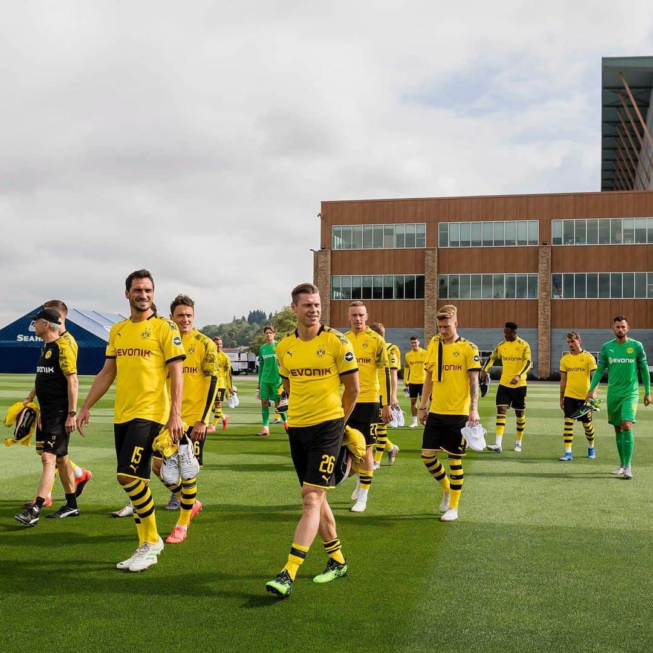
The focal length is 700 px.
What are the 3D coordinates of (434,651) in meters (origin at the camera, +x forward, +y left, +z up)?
(3.93, -0.60, -1.81)

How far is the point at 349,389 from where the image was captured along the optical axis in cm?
521

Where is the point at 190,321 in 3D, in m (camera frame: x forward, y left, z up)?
(7.25, 1.40, 0.05)

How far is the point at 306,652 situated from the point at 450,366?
167 inches

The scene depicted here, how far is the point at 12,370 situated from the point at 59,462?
57.3m

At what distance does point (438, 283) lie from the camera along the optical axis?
5288 cm

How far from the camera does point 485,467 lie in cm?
1083

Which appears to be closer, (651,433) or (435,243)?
(651,433)

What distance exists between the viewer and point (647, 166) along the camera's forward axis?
58.1 m

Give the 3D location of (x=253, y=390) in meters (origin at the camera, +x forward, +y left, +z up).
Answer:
(34.12, 3.56, -3.09)

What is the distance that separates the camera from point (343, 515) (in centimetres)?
734

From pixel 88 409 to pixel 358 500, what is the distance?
3282mm

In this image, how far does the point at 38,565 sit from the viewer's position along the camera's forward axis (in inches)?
215

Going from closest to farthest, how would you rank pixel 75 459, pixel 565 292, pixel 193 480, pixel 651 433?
pixel 193 480 → pixel 75 459 → pixel 651 433 → pixel 565 292

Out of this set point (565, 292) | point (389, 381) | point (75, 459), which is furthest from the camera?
point (565, 292)

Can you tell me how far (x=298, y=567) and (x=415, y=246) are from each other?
49.6 m

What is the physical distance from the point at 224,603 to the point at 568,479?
21.4 ft

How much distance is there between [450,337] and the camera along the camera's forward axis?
7695mm

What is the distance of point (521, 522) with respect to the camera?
7.05m

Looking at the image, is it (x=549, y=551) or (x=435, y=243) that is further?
(x=435, y=243)

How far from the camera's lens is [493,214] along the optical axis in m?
52.1

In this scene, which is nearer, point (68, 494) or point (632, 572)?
point (632, 572)

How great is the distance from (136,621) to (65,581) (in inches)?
40.6
